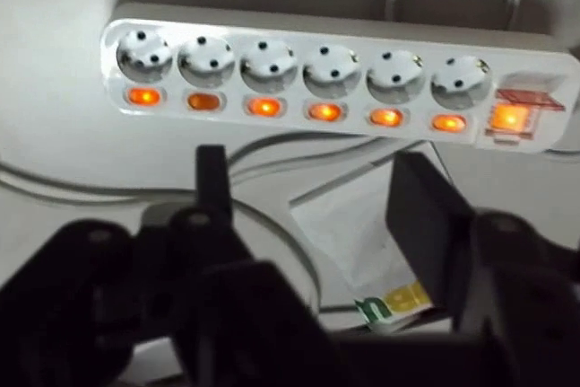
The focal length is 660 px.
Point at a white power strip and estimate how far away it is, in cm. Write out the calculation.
Pixel: (280, 71)
Edges: (101, 57), (575, 96)
Span in the image = sqrt((575 - 101)^2 + (96 - 57)^2) = 476 px
Physical span: about 31.1 cm
Distance = focal length * physical span / span in the image = 660 * 31.1 / 476 = 43.1 cm
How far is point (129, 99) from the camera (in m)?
0.461
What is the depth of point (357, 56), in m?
0.435
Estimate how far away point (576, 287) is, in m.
0.118
